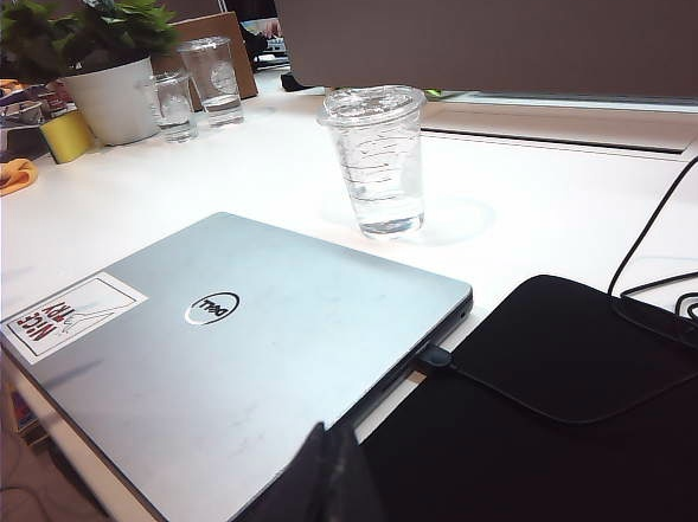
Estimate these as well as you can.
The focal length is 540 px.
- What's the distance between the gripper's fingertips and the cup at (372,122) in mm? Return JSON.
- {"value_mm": 362}
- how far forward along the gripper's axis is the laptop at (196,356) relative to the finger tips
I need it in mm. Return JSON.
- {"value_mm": 196}
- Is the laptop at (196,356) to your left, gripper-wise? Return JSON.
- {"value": true}
